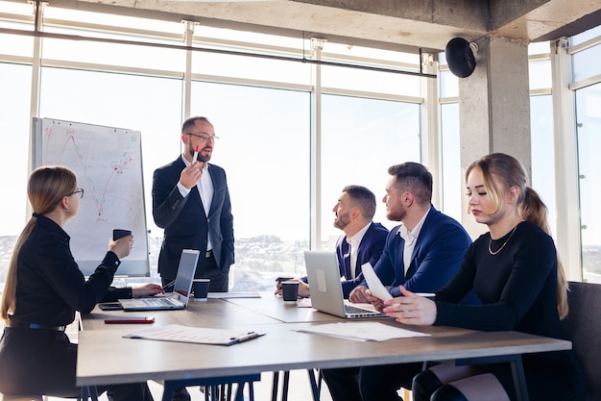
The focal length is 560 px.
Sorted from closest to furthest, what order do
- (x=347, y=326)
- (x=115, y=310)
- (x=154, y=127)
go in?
(x=347, y=326) → (x=115, y=310) → (x=154, y=127)

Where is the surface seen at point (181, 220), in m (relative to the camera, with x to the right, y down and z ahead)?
(-0.72, 0.12, 3.39)

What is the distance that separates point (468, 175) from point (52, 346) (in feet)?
5.51

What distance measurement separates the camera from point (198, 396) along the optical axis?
3.72 m

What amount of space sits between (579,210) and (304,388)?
3874 mm

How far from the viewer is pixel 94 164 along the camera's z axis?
13.1ft

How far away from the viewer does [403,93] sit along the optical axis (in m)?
6.73

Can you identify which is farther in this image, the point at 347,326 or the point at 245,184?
the point at 245,184

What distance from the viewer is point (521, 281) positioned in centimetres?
176

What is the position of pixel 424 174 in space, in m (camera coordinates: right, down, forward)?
(0.62, -0.13, 2.80)

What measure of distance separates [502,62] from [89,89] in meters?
3.99

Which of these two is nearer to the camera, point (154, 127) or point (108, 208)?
point (108, 208)

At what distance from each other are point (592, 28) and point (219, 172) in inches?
178

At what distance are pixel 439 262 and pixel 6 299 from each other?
1.79 m

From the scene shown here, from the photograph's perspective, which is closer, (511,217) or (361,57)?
(511,217)

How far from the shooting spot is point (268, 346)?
4.65 ft

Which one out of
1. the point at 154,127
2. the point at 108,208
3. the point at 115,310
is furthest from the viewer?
the point at 154,127

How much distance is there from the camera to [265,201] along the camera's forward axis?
6.04 metres

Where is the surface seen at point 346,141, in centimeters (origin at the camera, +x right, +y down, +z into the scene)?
(53, -67, 643)

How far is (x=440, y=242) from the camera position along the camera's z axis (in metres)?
2.53

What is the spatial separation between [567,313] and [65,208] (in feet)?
6.55

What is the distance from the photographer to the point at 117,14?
555 cm

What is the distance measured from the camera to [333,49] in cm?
639
